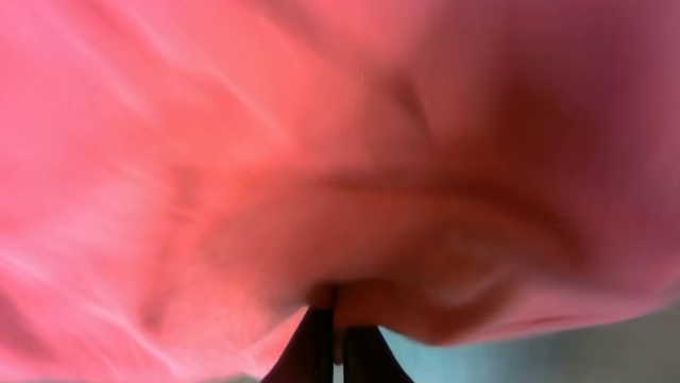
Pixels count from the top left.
Input: Depth to pixel (299, 347), please. (Unit: cm)
Output: Maybe 6 cm.
